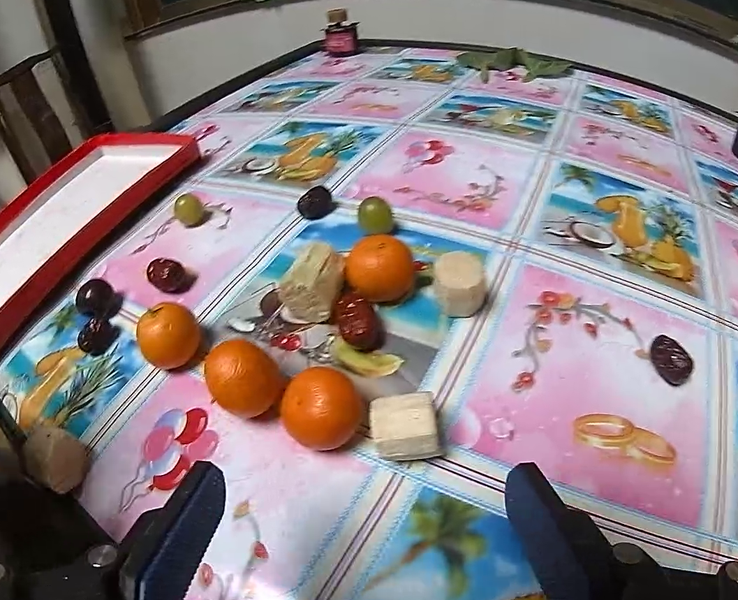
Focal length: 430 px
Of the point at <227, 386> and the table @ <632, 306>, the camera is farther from the table @ <632, 306>.
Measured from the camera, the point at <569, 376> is 19.1 cm away.
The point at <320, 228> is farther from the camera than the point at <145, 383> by 8.1 cm.
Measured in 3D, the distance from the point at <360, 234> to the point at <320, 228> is 2.9 cm.
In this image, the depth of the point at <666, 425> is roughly 16.4 cm.
